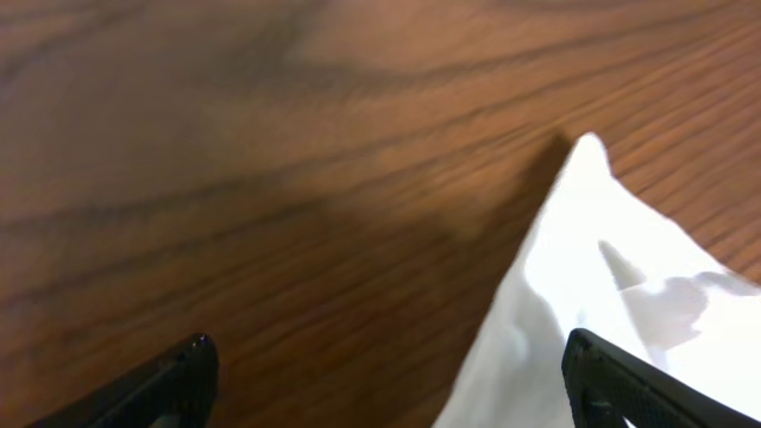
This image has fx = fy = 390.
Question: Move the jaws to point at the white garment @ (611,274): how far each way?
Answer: 74 millimeters right / 1 millimeter up

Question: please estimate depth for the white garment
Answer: 122 millimeters

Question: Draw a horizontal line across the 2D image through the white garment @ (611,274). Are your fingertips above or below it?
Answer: below

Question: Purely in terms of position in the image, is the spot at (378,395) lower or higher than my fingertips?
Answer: lower

